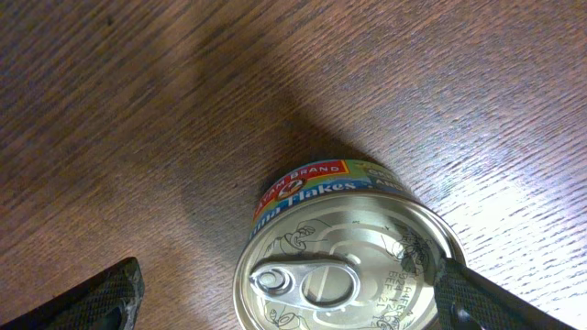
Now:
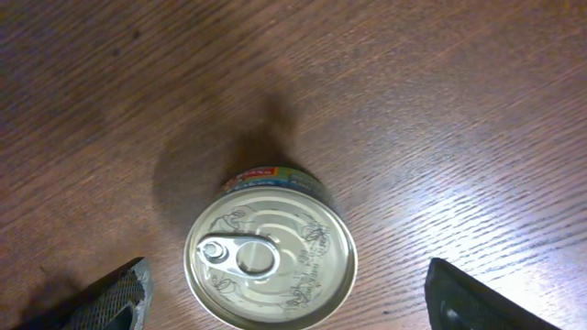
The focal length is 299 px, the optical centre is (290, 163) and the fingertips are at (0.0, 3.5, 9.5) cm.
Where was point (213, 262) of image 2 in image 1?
[271, 294]
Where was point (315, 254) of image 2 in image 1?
[409, 275]
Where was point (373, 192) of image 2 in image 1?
[460, 183]
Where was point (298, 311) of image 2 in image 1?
out of view
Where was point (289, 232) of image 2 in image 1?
[375, 249]
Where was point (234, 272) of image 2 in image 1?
[299, 305]
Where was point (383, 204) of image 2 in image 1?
[472, 197]
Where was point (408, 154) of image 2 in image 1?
[510, 128]
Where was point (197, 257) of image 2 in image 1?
[250, 289]
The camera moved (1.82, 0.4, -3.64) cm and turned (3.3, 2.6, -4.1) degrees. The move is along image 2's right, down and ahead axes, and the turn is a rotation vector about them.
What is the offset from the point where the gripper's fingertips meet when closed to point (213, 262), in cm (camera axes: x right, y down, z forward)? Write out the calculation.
Same point in image 1: (271, 294)
Lens distortion: small
Without the rotation = (271, 294) rotated by (-3.3, -2.6, 4.1) degrees = (246, 313)
Parallax in y = 313 − 262 = 51 px
Pixels from centre = 313 − 163 = 150 px
Depth = (focal length × move down − pixels from centre × move ahead) ÷ parallax = (299 × 0.4 − 150 × (-3.64)) ÷ 51 = (119.6 − (-546)) ÷ 51 = 665.6 ÷ 51 = 13.1 cm
Right of the camera = (x − centre x) × depth ÷ focal length = (213 − 290) × 13.1 ÷ 299 = -3.4 cm
Down from the camera = (y − centre y) × depth ÷ focal length = (262 − 163) × 13.1 ÷ 299 = 4.3 cm
Offset = (right, down, depth) − fingertips = (-3.4, 4.3, 13.1) − (0.0, 3.5, 9.5) = (-3.4, 0.8, 3.6) cm
If I closed now, would that point be between the fingertips? no
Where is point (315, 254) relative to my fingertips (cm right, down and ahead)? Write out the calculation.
Same point in image 1: (409, 275)
Lens distortion: small
Without the rotation = (409, 275) rotated by (-3.3, -2.6, 4.1) degrees = (387, 301)
Parallax in x = 387 − 315 = 72 px
Pixels from centre = 387 − 290 = 97 px
Depth = (focal length × move right − pixels from centre × move ahead) ÷ parallax = (299 × 1.82 − 97 × (-3.64)) ÷ 72 = (544.18 − (-353.08)) ÷ 72 = 897.26 ÷ 72 = 12.5 cm
Right of the camera = (x − centre x) × depth ÷ focal length = (315 − 290) × 12.5 ÷ 299 = 1.0 cm
Down from the camera = (y − centre y) × depth ÷ focal length = (254 − 163) × 12.5 ÷ 299 = 3.8 cm
Offset = (right, down, depth) − fingertips = (1.0, 3.8, 12.5) − (0.0, 3.5, 9.5) = (1.0, 0.3, 3.0) cm
If I closed now, would that point be between the fingertips? no
